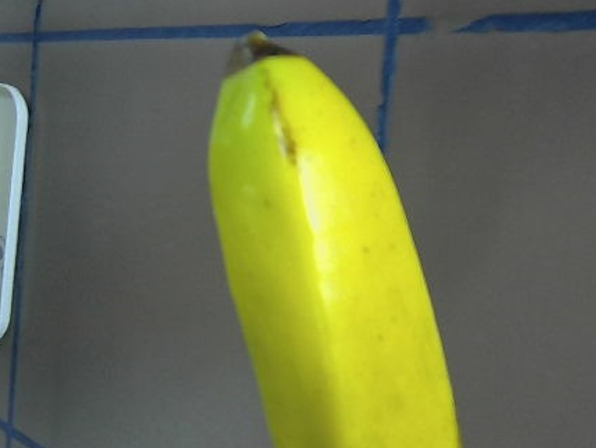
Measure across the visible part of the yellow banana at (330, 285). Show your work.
Physical size: about 4.1 cm
Opposite edges: (237, 310), (419, 262)
Size in pixels = sqrt((419 - 237)^2 + (310 - 262)^2) = 188 px
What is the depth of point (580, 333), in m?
0.326
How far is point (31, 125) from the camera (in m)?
0.632
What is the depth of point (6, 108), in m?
0.656
